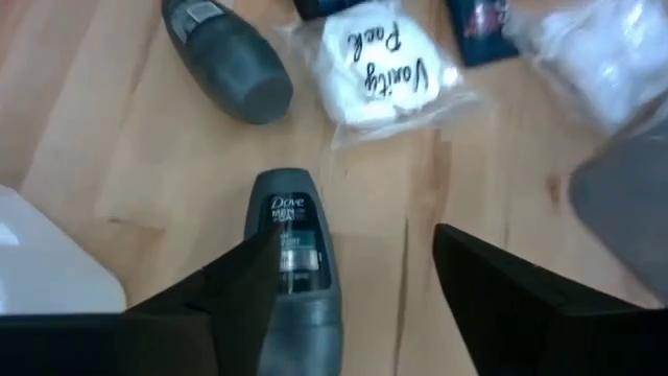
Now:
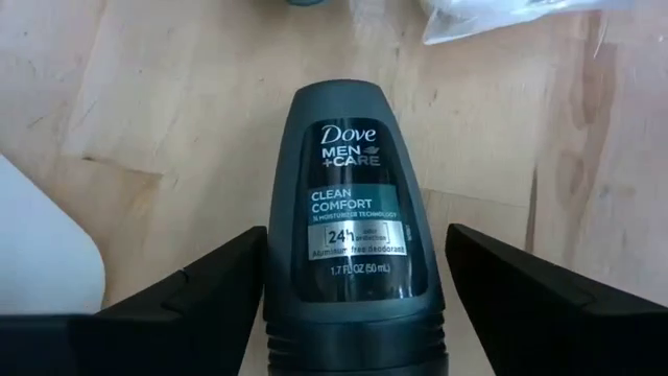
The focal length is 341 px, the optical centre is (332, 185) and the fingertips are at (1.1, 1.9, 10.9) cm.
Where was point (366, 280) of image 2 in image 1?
[298, 282]
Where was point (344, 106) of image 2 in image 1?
[286, 184]
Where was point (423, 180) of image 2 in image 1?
[334, 228]
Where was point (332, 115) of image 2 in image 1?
[279, 190]
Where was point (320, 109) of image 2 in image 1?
[272, 186]
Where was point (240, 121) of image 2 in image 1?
[217, 195]
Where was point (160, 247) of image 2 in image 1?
[164, 278]
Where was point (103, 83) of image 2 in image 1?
[123, 169]
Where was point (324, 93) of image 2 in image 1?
[274, 177]
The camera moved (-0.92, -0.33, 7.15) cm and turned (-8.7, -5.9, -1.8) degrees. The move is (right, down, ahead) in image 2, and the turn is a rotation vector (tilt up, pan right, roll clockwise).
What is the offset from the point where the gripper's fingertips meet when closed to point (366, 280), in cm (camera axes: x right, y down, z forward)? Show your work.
Match in image 1: (298, 282)
Lens distortion: small
With the camera's turn undone = (298, 282) rotated by (8.7, 5.9, 1.8) degrees = (332, 227)
Disparity in y = 227 - 280 = -53 px
Pixels from centre = 227 - 185 = 42 px
Depth = (focal length × move down - pixels from centre × move ahead) / disparity = (341 × (-0.33) - 42 × 7.15) / (-53) = (-112.53 - 300.3) / (-53) = -412.83 / (-53) = 7.8 cm
Right of the camera = (x - centre x) × depth / focal length = (366 - 332) × 7.8 / 341 = 0.8 cm
Down from the camera = (y - centre y) × depth / focal length = (280 - 185) × 7.8 / 341 = 2.2 cm
Offset = (right, down, depth) - fingertips = (0.8, 2.2, 7.8) - (1.1, 1.9, 10.9) = (-0.3, 0.3, -3.1) cm
Between the fingers? maybe
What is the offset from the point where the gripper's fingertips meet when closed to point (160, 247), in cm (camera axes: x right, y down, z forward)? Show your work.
Match in image 1: (164, 278)
Lens distortion: small
With the camera's turn undone = (164, 278) rotated by (8.7, 5.9, 1.8) degrees = (208, 217)
Disparity in x = 208 - 160 = 48 px
Pixels from centre = 208 - 332 = -124 px
Depth = (focal length × move right - pixels from centre × move ahead) / disparity = (341 × (-0.92) - (-124) × 7.15) / 48 = (-313.72 - (-886.6)) / 48 = 572.88 / 48 = 11.9 cm
Right of the camera = (x - centre x) × depth / focal length = (160 - 332) × 11.9 / 341 = -6.0 cm
Down from the camera = (y - centre y) × depth / focal length = (247 - 185) × 11.9 / 341 = 2.2 cm
Offset = (right, down, depth) - fingertips = (-6.0, 2.2, 11.9) - (1.1, 1.9, 10.9) = (-7.1, 0.3, 1.0) cm
Between the fingers? no
